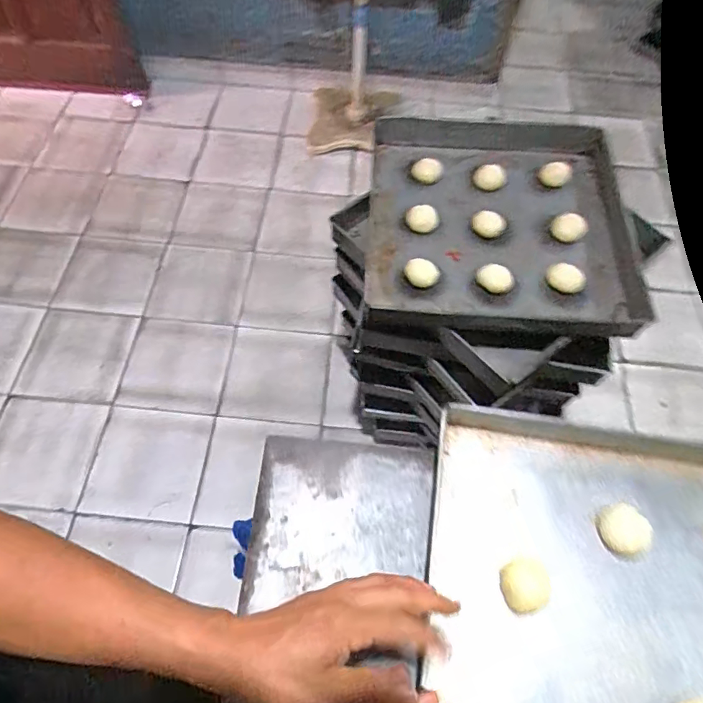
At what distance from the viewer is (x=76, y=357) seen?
1.53 m

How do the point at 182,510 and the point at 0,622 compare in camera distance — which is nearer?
the point at 0,622

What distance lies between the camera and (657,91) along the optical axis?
212.6cm

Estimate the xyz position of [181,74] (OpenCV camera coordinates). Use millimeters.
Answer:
(-696, -1137, 2046)

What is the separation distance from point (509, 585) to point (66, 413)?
1317mm

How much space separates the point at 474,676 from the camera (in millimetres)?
529

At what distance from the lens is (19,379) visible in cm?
146.4

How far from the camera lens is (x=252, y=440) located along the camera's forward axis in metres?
1.37

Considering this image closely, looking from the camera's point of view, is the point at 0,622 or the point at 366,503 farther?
the point at 366,503

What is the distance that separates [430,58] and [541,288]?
63.35 inches

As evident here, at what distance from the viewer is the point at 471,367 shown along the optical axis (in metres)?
0.90

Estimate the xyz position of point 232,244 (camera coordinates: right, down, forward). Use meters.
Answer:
(-0.406, -0.365, 1.708)

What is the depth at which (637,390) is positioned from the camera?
1.49m

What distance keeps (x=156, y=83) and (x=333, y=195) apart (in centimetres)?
100.0

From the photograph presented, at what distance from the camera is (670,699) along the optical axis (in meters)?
0.51

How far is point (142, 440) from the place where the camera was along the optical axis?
1.38 m

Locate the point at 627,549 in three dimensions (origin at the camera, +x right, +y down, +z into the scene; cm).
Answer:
(31.7, 22.7, 57.4)

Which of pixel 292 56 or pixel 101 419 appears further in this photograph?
pixel 292 56

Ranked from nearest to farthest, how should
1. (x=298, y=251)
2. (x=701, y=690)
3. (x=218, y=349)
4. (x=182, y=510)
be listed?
1. (x=701, y=690)
2. (x=182, y=510)
3. (x=218, y=349)
4. (x=298, y=251)

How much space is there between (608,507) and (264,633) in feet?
1.46

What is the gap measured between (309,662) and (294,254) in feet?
4.88

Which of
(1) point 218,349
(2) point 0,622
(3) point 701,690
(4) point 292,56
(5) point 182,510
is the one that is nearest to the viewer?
(2) point 0,622

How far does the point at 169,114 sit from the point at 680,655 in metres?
2.24
